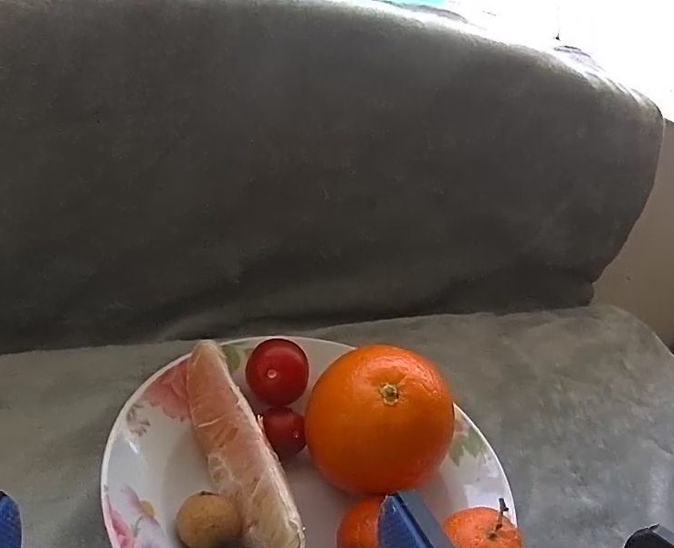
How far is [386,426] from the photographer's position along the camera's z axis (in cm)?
20.5

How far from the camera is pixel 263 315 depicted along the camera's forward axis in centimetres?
35.7

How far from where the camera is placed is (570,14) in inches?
51.67

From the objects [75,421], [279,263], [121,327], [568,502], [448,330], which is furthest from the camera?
[448,330]

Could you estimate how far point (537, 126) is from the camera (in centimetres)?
37.3

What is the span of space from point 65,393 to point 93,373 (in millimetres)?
21

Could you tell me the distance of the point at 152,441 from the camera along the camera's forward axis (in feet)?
0.718

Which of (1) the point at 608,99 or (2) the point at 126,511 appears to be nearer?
(2) the point at 126,511

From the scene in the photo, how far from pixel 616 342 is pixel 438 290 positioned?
0.175 metres

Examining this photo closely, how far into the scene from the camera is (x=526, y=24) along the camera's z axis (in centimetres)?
129.7

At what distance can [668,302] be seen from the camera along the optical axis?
25.75 inches

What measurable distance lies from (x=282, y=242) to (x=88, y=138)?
13.2 cm

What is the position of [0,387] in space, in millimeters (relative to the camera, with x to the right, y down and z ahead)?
(-169, 56, 243)

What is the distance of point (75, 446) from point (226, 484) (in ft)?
0.250

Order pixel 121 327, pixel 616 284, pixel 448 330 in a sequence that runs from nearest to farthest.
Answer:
pixel 121 327, pixel 448 330, pixel 616 284

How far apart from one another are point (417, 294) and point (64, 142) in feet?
0.846

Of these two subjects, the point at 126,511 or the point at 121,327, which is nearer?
the point at 126,511

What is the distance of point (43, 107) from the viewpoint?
0.229m

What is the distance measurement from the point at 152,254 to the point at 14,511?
0.220 meters

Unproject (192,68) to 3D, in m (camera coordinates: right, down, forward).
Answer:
(-0.065, -0.102, 0.255)

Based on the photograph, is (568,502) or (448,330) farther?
(448,330)

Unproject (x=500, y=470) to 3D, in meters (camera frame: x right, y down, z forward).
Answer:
(0.081, 0.088, 0.246)

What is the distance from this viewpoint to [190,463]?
22.8 cm
